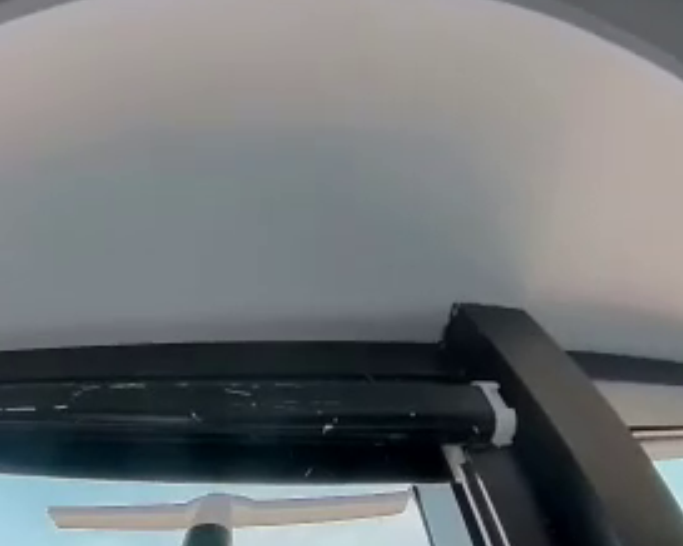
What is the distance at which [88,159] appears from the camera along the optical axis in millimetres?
262

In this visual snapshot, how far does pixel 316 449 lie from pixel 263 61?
26.7 centimetres

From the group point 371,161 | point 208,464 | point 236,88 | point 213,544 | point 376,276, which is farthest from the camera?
point 376,276

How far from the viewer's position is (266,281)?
0.339 m

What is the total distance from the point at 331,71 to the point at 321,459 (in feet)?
0.875

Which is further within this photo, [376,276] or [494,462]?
[376,276]

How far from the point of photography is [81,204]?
272mm

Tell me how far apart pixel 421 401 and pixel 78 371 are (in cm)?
28.8

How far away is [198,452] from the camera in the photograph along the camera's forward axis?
0.680 feet

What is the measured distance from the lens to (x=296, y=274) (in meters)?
0.342

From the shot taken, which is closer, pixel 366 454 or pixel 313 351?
pixel 366 454

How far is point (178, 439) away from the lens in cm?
20.5

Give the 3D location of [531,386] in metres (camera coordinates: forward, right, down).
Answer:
(0.281, 0.143, 0.073)

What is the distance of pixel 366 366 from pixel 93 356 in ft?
0.843

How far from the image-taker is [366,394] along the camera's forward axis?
255mm

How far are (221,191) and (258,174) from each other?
32 mm

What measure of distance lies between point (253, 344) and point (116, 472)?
7.26 inches

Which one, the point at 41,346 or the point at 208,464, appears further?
the point at 41,346

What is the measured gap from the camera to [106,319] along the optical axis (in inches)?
12.40

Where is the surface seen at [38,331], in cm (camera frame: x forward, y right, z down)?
(30.0, -29.7, 4.0)

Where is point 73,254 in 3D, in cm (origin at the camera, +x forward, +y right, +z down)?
(28.5, -22.5, -3.1)

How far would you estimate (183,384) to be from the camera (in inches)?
9.21

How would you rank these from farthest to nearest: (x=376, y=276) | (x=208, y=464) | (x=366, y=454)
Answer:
(x=376, y=276), (x=366, y=454), (x=208, y=464)
